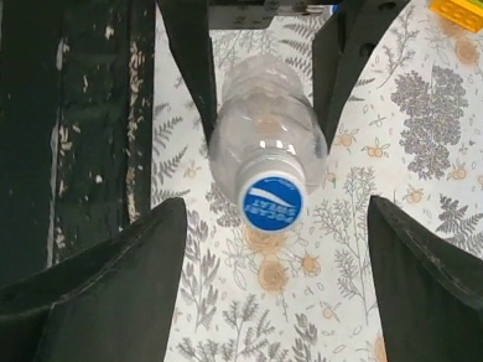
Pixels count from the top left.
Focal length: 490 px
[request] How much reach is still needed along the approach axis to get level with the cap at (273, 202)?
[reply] 2.8 cm.
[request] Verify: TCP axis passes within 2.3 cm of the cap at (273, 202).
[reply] No.
